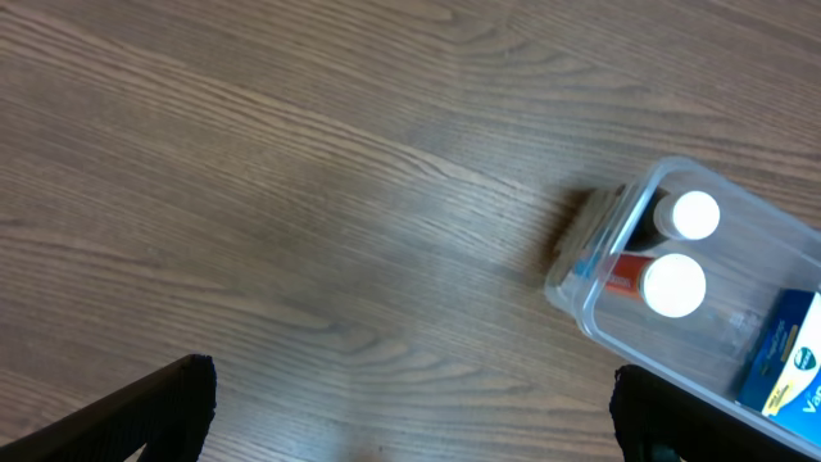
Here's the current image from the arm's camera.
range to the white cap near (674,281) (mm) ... 223
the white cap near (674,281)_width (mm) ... 34
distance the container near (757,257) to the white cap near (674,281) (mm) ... 229
